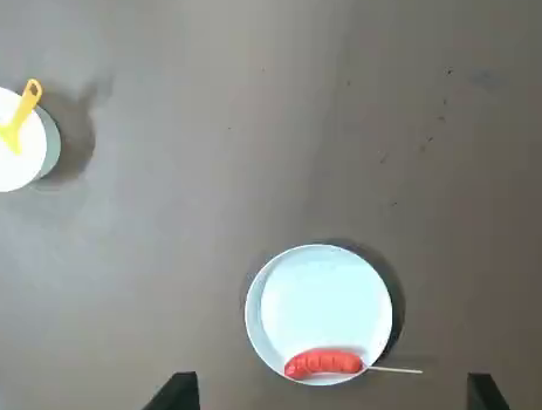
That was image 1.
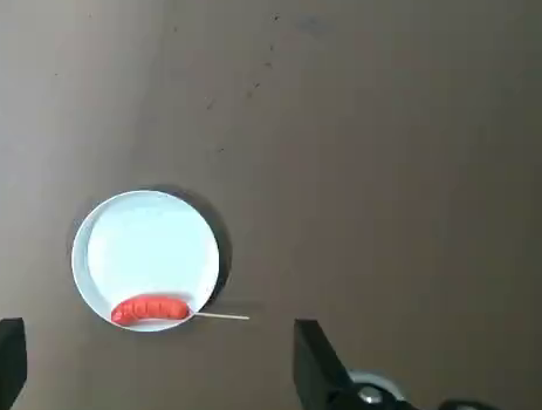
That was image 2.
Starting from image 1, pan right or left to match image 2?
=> right
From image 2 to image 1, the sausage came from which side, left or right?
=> left
